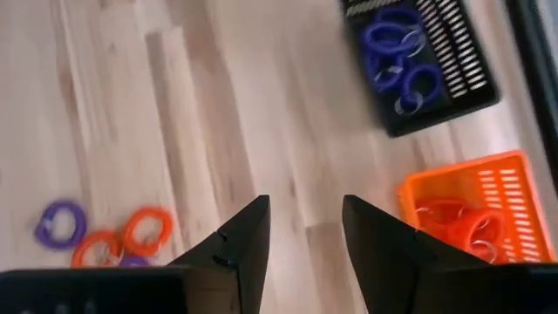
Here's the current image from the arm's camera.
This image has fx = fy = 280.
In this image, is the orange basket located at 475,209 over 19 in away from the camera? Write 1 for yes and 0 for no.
0
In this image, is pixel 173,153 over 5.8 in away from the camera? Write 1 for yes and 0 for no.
1
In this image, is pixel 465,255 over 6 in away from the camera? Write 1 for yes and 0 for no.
0
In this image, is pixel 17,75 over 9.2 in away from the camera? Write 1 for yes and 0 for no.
1
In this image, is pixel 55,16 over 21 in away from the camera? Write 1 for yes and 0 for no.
0
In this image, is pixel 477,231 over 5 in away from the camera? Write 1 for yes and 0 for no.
1
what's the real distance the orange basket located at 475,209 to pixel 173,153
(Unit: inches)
12.7 in
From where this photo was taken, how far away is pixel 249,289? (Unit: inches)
2.7 in
